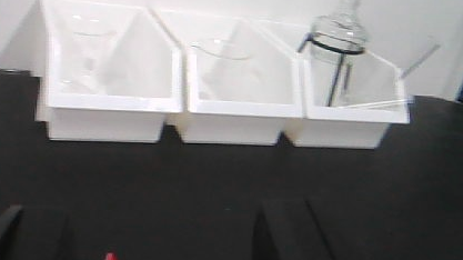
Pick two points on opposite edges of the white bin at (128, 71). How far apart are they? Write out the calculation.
Real span ≈ 15.4 cm
Endpoints: (45, 68), (181, 74)
Span in the image = √((181 - 45)² + (74 - 68)²) = 136 px
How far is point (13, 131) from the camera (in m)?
0.620
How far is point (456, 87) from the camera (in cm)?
102.5
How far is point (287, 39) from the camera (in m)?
0.861
